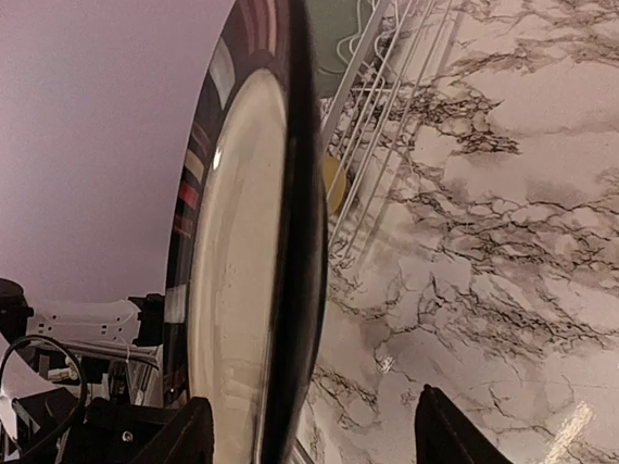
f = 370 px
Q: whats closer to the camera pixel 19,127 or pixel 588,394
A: Pixel 588,394
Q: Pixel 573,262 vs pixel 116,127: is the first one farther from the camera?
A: No
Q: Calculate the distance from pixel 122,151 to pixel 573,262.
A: 74 cm
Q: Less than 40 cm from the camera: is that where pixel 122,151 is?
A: No
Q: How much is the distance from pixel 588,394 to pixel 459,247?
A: 16 cm
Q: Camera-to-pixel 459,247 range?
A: 31 cm
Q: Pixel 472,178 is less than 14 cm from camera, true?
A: No
